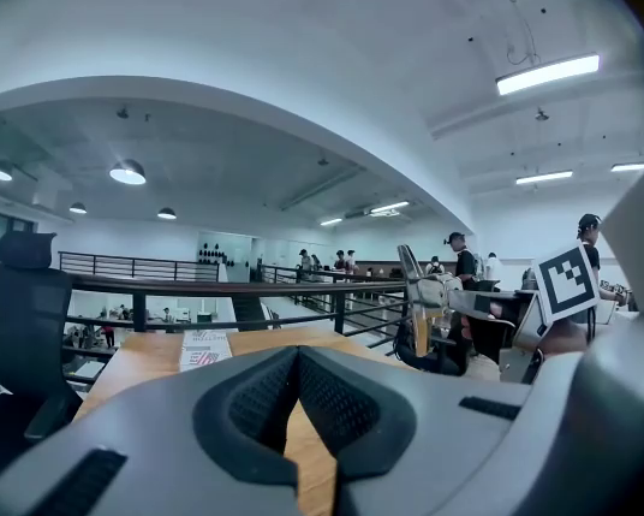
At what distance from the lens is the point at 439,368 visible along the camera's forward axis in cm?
127.9

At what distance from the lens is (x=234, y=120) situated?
8.997 feet

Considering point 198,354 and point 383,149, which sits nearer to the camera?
point 198,354

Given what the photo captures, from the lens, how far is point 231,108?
1.052 meters

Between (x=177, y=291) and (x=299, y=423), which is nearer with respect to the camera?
(x=299, y=423)

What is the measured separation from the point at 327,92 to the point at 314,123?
552 millimetres

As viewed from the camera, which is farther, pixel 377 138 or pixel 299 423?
pixel 377 138

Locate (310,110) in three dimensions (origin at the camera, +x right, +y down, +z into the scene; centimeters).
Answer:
(-6.5, -126.4, 130.1)

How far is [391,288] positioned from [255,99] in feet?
6.728

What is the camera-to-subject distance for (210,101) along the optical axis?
0.935 meters

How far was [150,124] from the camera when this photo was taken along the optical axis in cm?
215.9

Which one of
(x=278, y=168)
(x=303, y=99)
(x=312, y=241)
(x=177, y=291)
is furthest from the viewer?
(x=312, y=241)

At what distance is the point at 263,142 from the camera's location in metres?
3.515

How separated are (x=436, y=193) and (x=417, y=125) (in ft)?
4.110

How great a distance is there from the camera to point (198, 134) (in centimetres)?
287.3

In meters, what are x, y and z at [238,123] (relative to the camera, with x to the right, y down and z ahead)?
(-1.555, -2.652, 2.826)

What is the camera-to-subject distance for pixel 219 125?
9.100 feet

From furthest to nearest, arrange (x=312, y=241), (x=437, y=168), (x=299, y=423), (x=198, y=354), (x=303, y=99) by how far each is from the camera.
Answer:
(x=312, y=241) > (x=437, y=168) > (x=303, y=99) > (x=198, y=354) > (x=299, y=423)

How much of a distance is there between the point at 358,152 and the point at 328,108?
518 mm

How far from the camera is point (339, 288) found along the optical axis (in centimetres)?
136.9

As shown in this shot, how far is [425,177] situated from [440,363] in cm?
252.5

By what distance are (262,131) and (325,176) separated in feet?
7.679

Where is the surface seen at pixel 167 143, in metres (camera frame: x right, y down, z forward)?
(-3.450, -2.672, 2.868)
